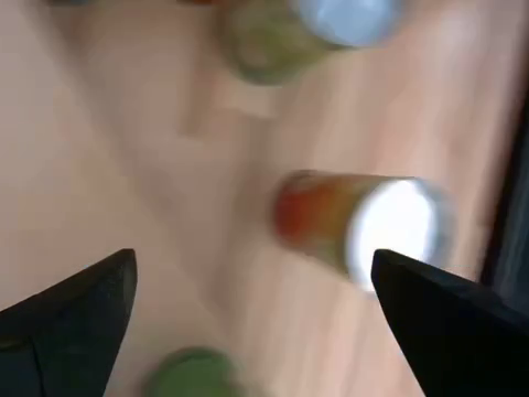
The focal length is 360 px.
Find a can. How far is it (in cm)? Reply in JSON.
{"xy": [345, 214], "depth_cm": 19.3}
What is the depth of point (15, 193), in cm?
17.4
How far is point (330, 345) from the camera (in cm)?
30.9
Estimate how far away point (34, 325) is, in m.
0.06
